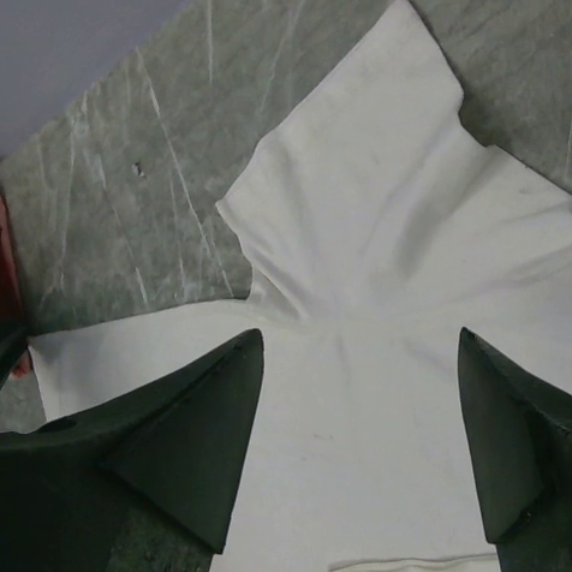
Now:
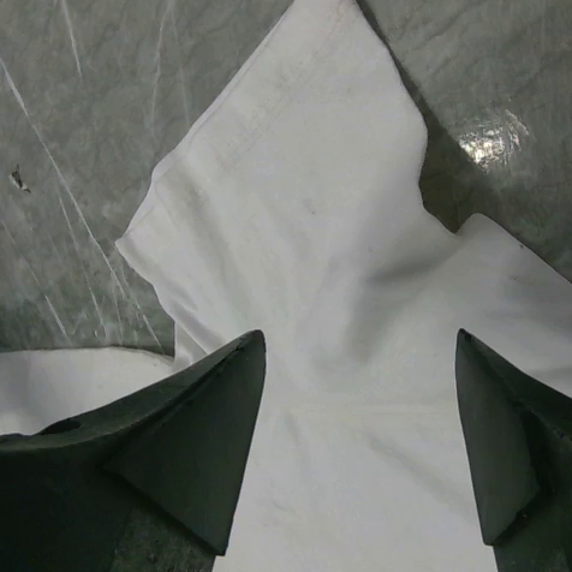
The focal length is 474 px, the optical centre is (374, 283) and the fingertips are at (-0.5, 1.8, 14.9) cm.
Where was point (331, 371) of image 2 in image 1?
[379, 288]
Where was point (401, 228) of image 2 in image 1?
[443, 164]
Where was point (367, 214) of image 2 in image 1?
[418, 157]
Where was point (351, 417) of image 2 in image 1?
[392, 328]
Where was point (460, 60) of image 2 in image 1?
[486, 49]
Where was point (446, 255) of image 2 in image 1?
[474, 180]
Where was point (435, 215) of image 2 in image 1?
[467, 152]
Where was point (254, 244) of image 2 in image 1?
[328, 192]
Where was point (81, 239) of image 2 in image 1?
[181, 212]
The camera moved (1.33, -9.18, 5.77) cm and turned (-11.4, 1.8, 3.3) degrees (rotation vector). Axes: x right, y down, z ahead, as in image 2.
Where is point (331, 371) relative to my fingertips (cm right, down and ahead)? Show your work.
In image 1: (379, 288)
Lens distortion: small
Corrected for the turn = (379, 288) rotated by (11.4, -1.8, -3.3) degrees = (362, 193)
Parallax in y = 193 - 371 = -178 px
Pixels from centre = 193 - 283 = -90 px
Depth = (focal length * move down - pixels from centre * move ahead) / parallax = (474 * (-9.18) - (-90) * 5.77) / (-178) = (-4351.32 - (-519.3)) / (-178) = -3832.02 / (-178) = 21.5 cm
Right of the camera = (x - centre x) * depth / focal length = (331 - 374) * 21.5 / 474 = -2.0 cm
Down from the camera = (y - centre y) * depth / focal length = (371 - 283) * 21.5 / 474 = 4.0 cm
From the fingertips = (right, down, depth) - fingertips = (-2.0, 4.0, 21.5) - (-0.5, 1.8, 14.9) = (-1.5, 2.2, 6.6) cm
Would the fingertips close on that exact spot? no
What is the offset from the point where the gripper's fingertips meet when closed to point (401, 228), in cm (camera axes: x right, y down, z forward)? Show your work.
In image 1: (443, 164)
Lens distortion: small
Corrected for the turn = (443, 164) rotated by (11.4, -1.8, -3.3) degrees = (422, 54)
Parallax in y = 54 - 228 = -174 px
Pixels from centre = 54 - 283 = -229 px
Depth = (focal length * move down - pixels from centre * move ahead) / parallax = (474 * (-9.18) - (-229) * 5.77) / (-174) = (-4351.32 - (-1321.33)) / (-174) = -3029.99 / (-174) = 17.4 cm
Right of the camera = (x - centre x) * depth / focal length = (401 - 374) * 17.4 / 474 = 1.0 cm
Down from the camera = (y - centre y) * depth / focal length = (228 - 283) * 17.4 / 474 = -2.0 cm
From the fingertips = (right, down, depth) - fingertips = (1.0, -2.0, 17.4) - (-0.5, 1.8, 14.9) = (1.5, -3.8, 2.5) cm
Would the fingertips close on that exact spot? no
